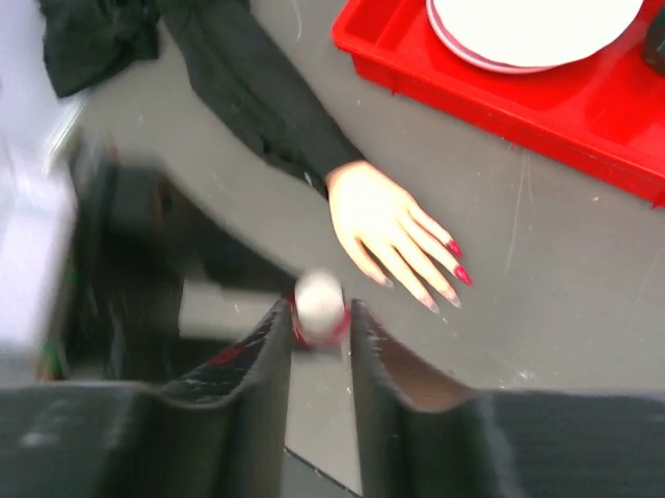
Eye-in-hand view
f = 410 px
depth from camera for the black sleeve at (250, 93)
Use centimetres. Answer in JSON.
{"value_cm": 46.9}
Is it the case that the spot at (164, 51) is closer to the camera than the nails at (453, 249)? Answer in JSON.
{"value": false}
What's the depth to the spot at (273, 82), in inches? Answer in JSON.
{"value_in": 17.9}
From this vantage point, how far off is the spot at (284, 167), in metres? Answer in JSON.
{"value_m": 0.456}
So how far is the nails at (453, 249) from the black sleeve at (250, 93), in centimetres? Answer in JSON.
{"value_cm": 28.8}
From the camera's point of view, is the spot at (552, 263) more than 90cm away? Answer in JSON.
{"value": false}
